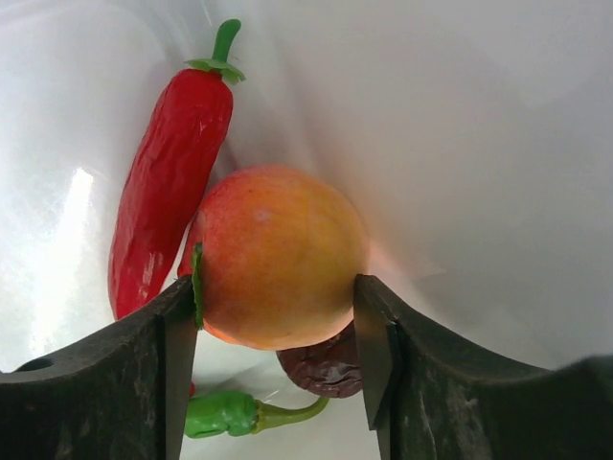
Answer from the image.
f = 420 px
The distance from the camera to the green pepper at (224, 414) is 210 mm.
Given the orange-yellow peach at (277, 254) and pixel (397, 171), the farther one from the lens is pixel (397, 171).
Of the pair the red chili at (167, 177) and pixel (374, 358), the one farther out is the red chili at (167, 177).
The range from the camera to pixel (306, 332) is 139 mm.
